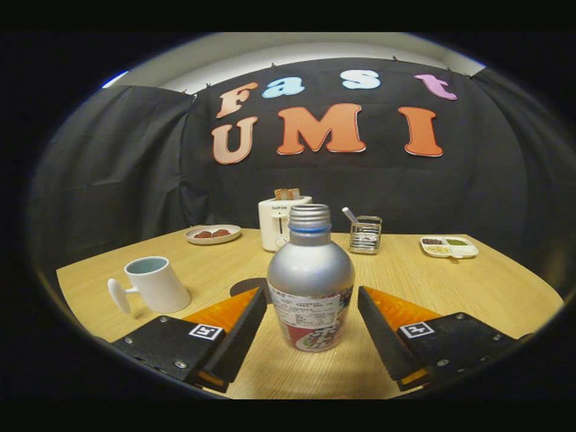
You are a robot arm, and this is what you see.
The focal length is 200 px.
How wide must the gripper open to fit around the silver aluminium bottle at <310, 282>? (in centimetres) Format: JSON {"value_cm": 6.5}
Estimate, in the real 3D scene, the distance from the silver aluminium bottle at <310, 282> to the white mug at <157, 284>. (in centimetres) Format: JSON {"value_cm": 21.3}
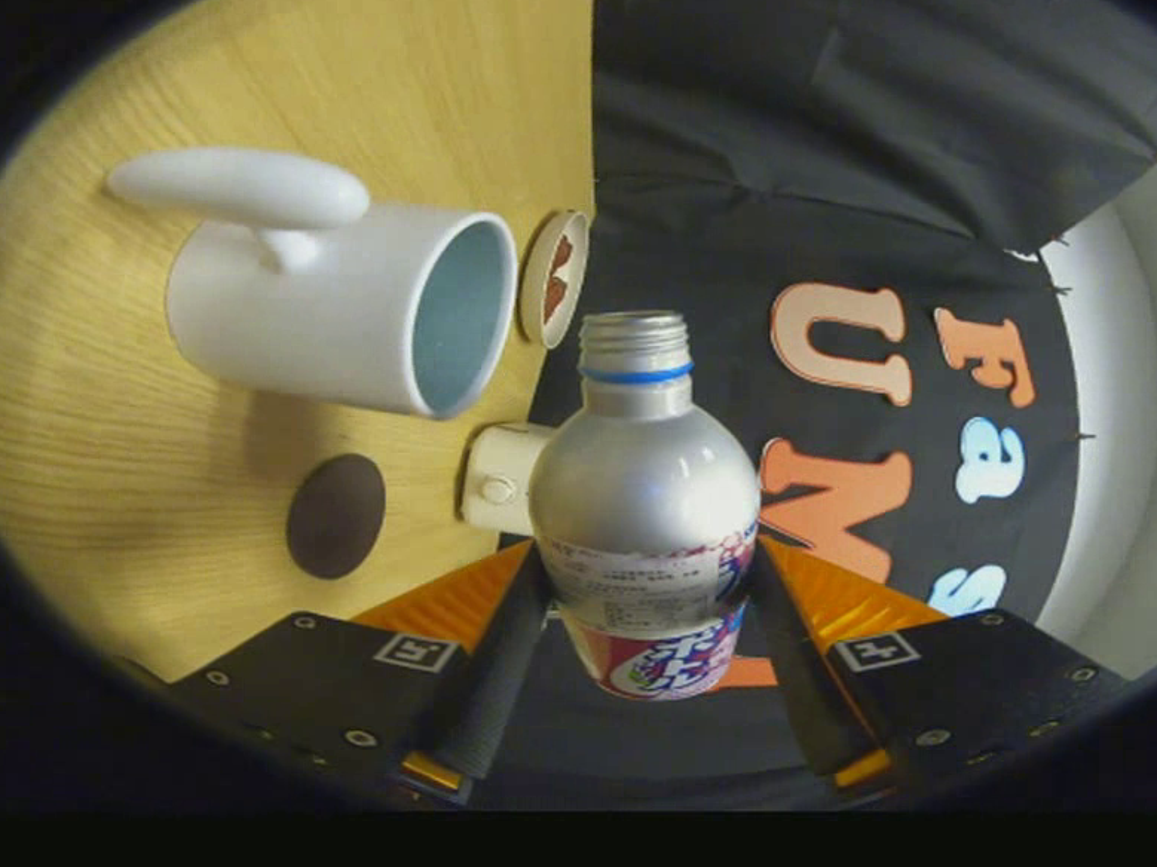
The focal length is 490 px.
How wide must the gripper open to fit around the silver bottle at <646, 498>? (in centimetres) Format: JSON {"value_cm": 5.9}
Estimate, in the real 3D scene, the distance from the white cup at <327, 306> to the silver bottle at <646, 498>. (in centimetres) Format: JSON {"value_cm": 8.9}
